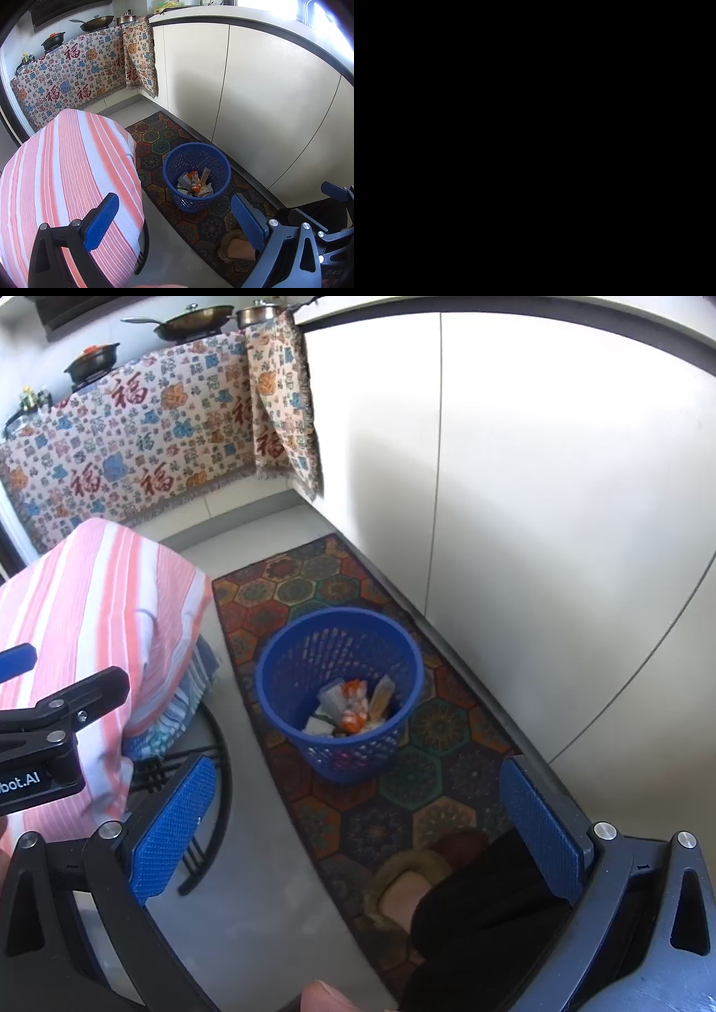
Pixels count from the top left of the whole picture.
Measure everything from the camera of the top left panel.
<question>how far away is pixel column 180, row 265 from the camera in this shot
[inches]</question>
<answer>18</answer>
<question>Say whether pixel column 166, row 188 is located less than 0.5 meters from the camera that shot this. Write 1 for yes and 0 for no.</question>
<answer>0</answer>
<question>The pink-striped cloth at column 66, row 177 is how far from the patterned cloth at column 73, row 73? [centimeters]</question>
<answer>91</answer>
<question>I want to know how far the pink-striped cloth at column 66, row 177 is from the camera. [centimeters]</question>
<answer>22</answer>
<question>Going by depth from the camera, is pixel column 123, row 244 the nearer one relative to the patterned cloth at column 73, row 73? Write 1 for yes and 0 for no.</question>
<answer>1</answer>
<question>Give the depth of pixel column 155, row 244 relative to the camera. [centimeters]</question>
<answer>52</answer>
